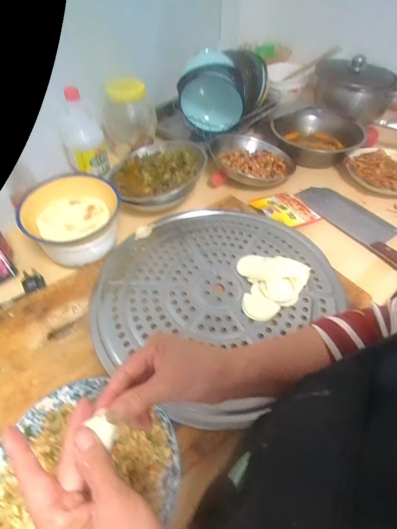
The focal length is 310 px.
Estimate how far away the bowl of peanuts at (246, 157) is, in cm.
77.0
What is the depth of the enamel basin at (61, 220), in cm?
57.2
